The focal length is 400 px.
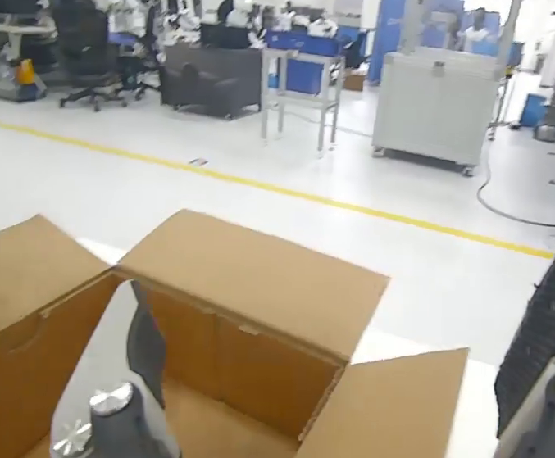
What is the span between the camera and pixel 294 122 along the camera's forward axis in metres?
4.41

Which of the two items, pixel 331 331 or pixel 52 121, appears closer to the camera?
pixel 331 331

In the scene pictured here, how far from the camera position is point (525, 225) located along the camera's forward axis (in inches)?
94.73

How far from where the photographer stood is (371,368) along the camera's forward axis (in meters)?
0.34

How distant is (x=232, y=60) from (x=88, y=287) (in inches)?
159.17

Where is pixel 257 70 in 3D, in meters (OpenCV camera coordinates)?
(-0.215, -1.596, 4.140)

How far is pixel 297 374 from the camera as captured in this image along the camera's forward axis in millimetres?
395

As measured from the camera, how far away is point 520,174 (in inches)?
132.94

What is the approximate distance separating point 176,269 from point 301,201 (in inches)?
87.52

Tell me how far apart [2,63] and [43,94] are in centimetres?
40.0

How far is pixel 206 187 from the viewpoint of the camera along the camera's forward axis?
9.154ft

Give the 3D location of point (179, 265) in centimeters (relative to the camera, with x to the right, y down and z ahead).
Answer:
(-11.5, 4.2, 47.6)

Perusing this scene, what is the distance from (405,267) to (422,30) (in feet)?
7.79

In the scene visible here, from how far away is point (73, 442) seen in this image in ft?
0.27

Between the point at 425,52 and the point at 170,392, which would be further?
the point at 425,52

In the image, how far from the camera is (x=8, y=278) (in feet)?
1.46

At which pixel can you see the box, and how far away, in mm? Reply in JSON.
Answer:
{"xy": [207, 387], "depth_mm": 496}

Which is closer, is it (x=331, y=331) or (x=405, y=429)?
(x=405, y=429)
